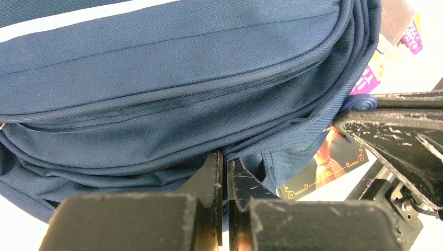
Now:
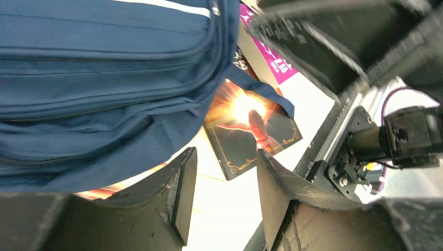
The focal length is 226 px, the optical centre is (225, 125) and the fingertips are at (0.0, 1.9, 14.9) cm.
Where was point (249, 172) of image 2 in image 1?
[306, 197]
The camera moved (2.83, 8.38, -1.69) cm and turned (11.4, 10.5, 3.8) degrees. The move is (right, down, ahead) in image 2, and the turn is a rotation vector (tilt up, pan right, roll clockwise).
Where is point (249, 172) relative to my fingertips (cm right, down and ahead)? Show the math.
In image 1: (306, 197)
Lens distortion: small
With the camera's turn undone = (306, 197) rotated by (-11.4, -10.5, -3.8) degrees = (273, 241)
Disparity in y = 241 − 172 = 69 px
Pixels from centre = 241 − 125 = 116 px
Depth = (focal length × move down − pixels from centre × move ahead) / disparity = (226 × 8.38 − 116 × (-1.69)) / 69 = (1893.88 − (-196.04)) / 69 = 2089.92 / 69 = 30.3 cm
Right of the camera = (x − centre x) × depth / focal length = (249 − 225) × 30.3 / 226 = 3.2 cm
Down from the camera = (y − centre y) × depth / focal length = (172 − 125) × 30.3 / 226 = 6.3 cm
Offset = (right, down, depth) − fingertips = (3.2, 6.3, 30.3) − (0.0, 1.9, 14.9) = (3.2, 4.4, 15.4) cm
Between the fingers? no
